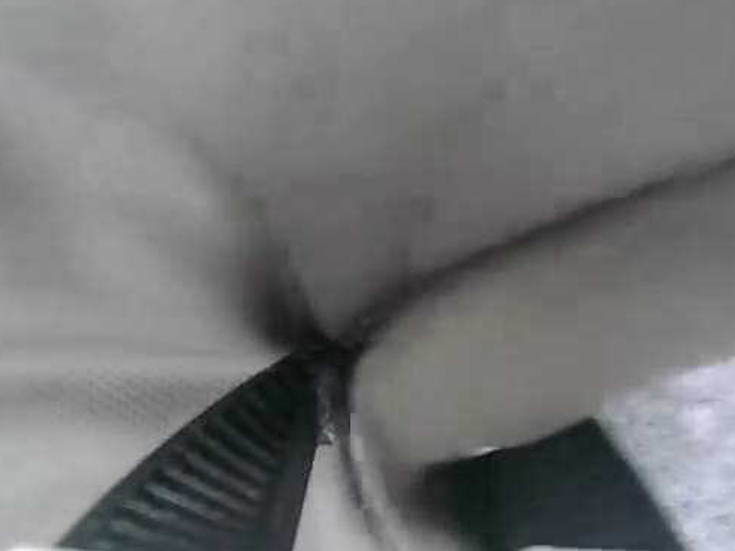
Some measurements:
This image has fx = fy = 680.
Operator: Tell me whether the spot at (592, 533) is closer to the camera than the spot at (451, 439). Return JSON.
Robot: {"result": true}
Operator: What's the distance to the spot at (592, 458) from the camera position, in m? Return JSON.
Robot: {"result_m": 0.097}
Operator: The spot at (592, 458) and the spot at (592, 533): distance, in m? Return JSON.
Robot: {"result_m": 0.015}
